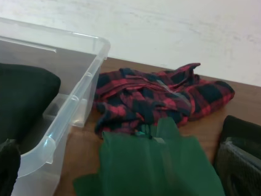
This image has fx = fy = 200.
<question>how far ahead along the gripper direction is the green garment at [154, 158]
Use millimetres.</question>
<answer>Roughly 107mm ahead of the tips.</answer>
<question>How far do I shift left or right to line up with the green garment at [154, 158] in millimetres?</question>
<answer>It's 42mm to the right.</answer>
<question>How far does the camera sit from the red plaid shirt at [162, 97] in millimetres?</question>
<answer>Depth: 378mm.</answer>
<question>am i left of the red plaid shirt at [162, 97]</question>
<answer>yes</answer>
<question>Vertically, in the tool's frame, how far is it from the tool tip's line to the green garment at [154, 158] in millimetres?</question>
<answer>Just 107mm down.</answer>
